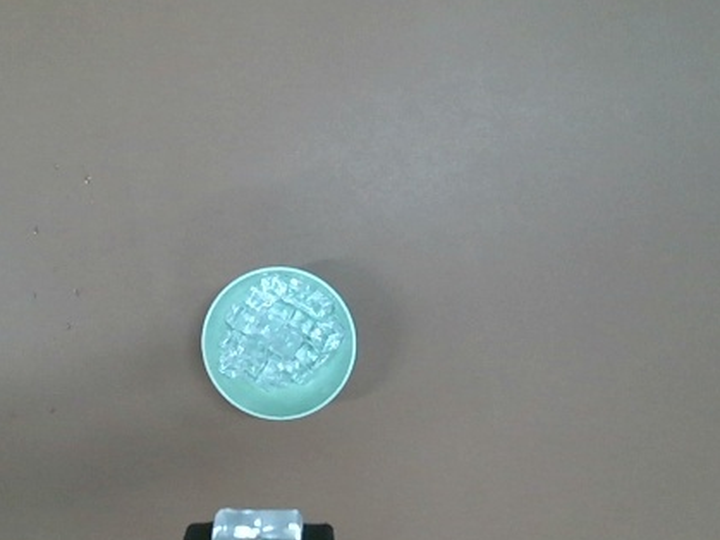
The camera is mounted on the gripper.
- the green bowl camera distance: 60.1 centimetres
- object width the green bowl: 13.5 centimetres
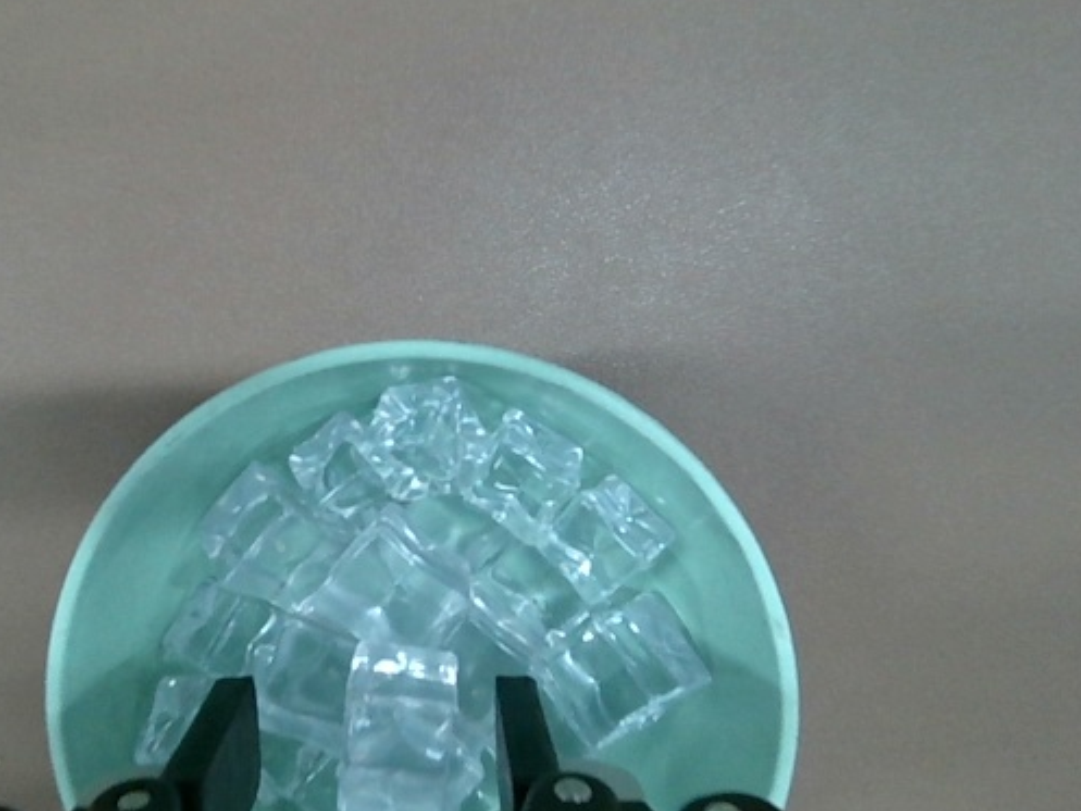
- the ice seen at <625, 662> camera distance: 17.4 centimetres
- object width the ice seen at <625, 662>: 3.2 centimetres
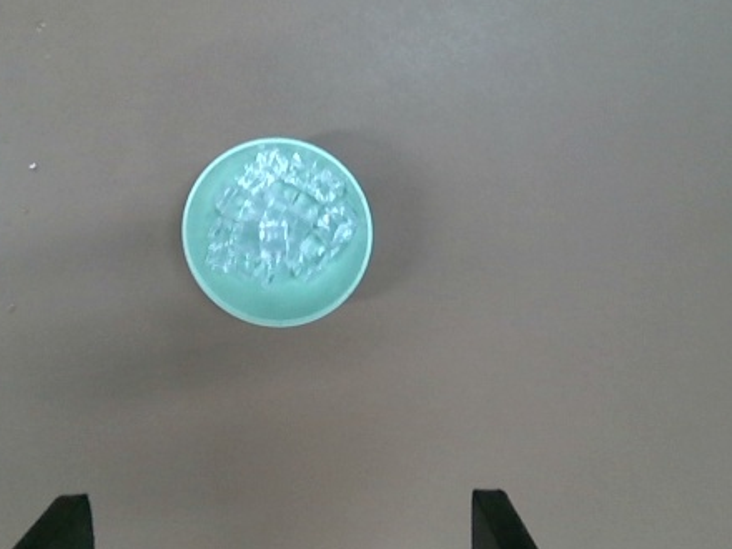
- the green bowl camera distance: 48.5 centimetres
